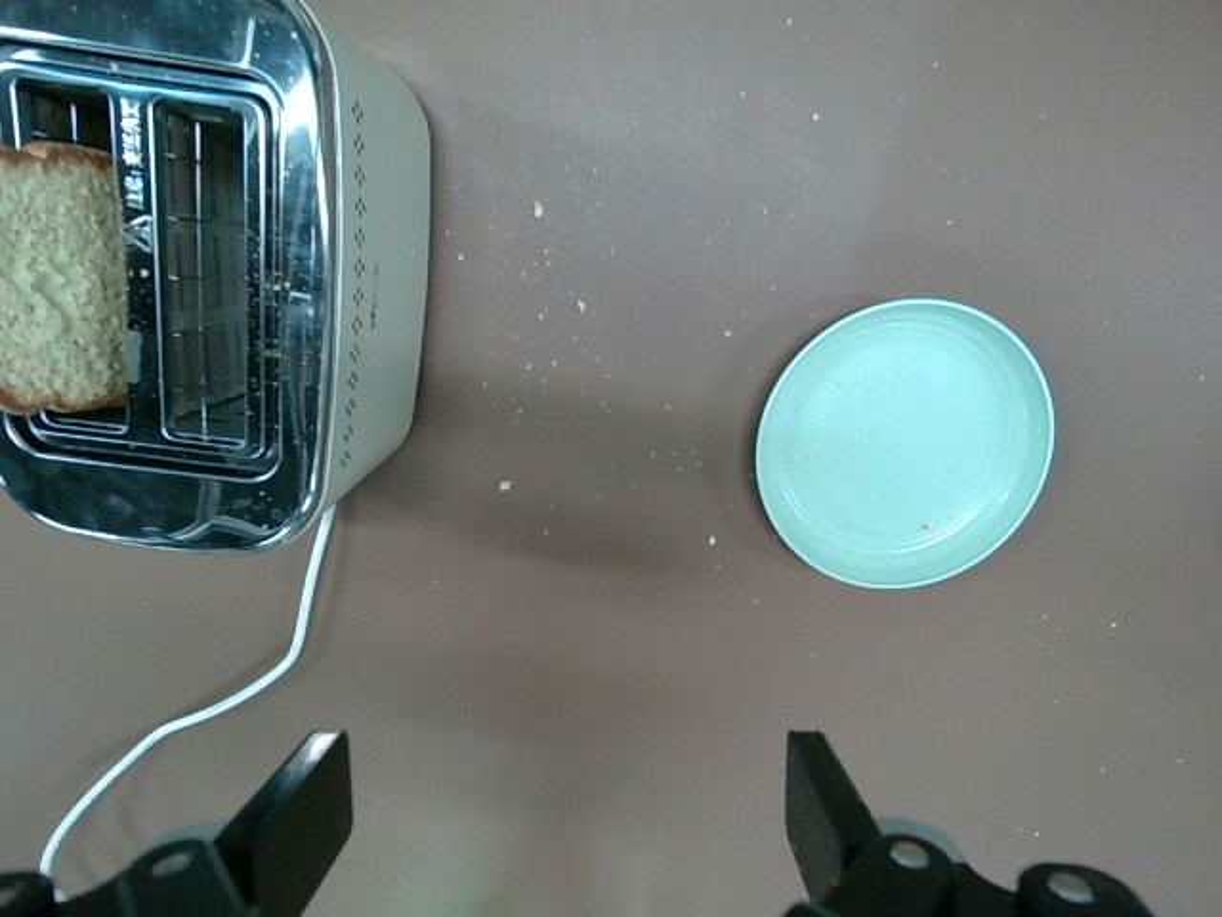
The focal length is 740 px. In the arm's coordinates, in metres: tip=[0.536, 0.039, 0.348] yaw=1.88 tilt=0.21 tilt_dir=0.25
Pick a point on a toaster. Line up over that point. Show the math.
Toaster: pixel (270, 151)
Where the gripper would land: (607, 403)
Gap right in the image ≈ -0.125 m
Gap up in the image ≈ 0.144 m
Image right, in the arm's axes = (cos(yaw), sin(yaw)) = (cos(1.88), sin(1.88)) = (-0.304, 0.953)
Image up, in the arm's axes = (-sin(yaw), cos(yaw)) = (-0.953, -0.304)
Move = gap right · image right + gap up · image up = -0.125 · (-0.304, 0.953) + 0.144 · (-0.953, -0.304) = (-0.099, -0.163) m
Target = tip + move = (0.536, 0.039) + (-0.099, -0.163) = (0.437, -0.124) m
Distance to move = √((-0.099)² + (-0.163)²) = 0.191 m
Lined up before moving (within 0.02 m)? 0.191 ≥ 0.02, so no
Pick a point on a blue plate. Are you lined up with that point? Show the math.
Blue plate: pixel (905, 444)
Where the gripper would land: (607, 403)
Gap right in the image ≈ 0.204 m
Gap up in the image ≈ -0.033 m
Image right, in the arm's axes = (cos(yaw), sin(yaw)) = (cos(1.88), sin(1.88)) = (-0.304, 0.953)
Image up, in the arm's axes = (-sin(yaw), cos(yaw)) = (-0.953, -0.304)
Move = gap right · image right + gap up · image up = 0.204 · (-0.304, 0.953) + (-0.033) · (-0.953, -0.304) = (-0.031, 0.204) m
Target = tip + move = (0.536, 0.039) + (-0.031, 0.204) = (0.505, 0.243) m
Distance to move = √((-0.031)² + 0.204²) = 0.206 m
Lined up (within 0.02 m)? 0.206 ≥ 0.02, so no
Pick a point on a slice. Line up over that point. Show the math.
Slice: pixel (62, 209)
Where the gripper would land: (607, 403)
Gap right in the image ≈ -0.208 m
Gap up in the image ≈ 0.124 m
Image right, in the arm's axes = (cos(yaw), sin(yaw)) = (cos(1.88), sin(1.88)) = (-0.304, 0.953)
Image up, in the arm's axes = (-sin(yaw), cos(yaw)) = (-0.953, -0.304)
Move = gap right · image right + gap up · image up = -0.208 · (-0.304, 0.953) + 0.124 · (-0.953, -0.304) = (-0.055, -0.236) m
Target = tip + move = (0.536, 0.039) + (-0.055, -0.236) = (0.481, -0.197) m
Distance to move = √((-0.055)² + (-0.236)²) = 0.242 m
Lined up before moving (within 0.02 m)? 0.242 ≥ 0.02, so no
